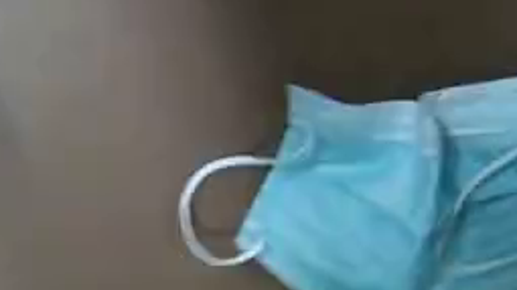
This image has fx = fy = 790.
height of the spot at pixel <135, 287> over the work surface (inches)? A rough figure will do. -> 0 inches
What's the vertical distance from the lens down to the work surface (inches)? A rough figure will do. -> 12 inches
